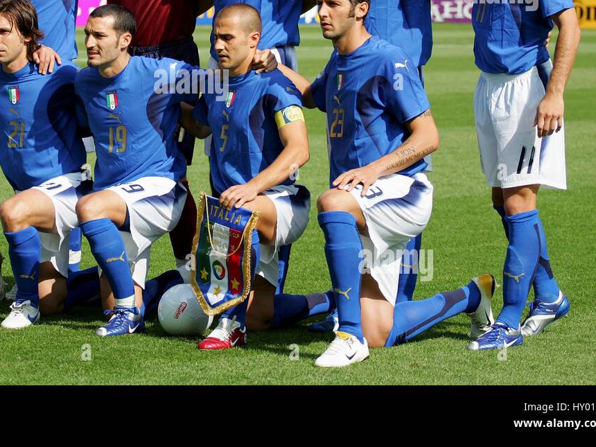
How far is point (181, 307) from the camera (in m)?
11.398
